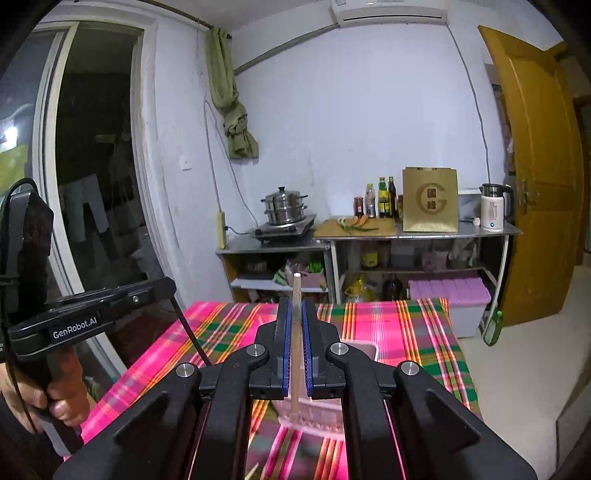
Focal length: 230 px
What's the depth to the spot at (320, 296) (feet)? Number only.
4.6
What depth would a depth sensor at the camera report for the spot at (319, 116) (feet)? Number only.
4.5
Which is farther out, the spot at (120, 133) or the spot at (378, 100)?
spot at (120, 133)
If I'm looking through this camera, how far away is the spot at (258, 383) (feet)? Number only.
0.2
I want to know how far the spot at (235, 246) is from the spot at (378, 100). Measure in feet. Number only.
4.4
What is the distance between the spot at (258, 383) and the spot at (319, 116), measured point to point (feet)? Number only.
5.3
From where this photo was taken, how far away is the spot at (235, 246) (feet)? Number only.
4.7
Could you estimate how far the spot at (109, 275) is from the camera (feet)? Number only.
8.0
